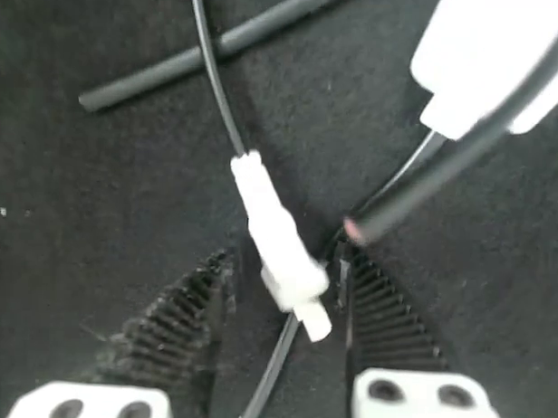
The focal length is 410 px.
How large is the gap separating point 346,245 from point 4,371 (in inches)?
5.06

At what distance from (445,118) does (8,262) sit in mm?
132

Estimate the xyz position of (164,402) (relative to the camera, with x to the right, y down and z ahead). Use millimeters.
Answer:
(-21, 35, 74)

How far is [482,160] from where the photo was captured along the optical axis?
114 millimetres

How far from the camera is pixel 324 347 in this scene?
0.140 meters

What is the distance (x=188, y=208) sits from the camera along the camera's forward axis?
0.120m

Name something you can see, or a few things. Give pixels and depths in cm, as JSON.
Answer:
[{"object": "black desk", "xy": [101, 194], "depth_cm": 11.8}, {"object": "small white plug", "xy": [277, 251], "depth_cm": 10.6}]

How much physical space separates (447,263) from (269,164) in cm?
6.3

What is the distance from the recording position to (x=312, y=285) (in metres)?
0.108

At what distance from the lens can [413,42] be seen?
101 mm

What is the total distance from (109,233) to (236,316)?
0.048m

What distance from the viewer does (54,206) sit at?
12.0 cm

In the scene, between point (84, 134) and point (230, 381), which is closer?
point (84, 134)

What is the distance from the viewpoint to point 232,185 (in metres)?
0.117

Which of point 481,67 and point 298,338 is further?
point 298,338

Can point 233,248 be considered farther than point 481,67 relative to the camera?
Yes

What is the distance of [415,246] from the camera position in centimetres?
12.4

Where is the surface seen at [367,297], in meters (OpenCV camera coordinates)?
(0.022, 0.022, 0.101)
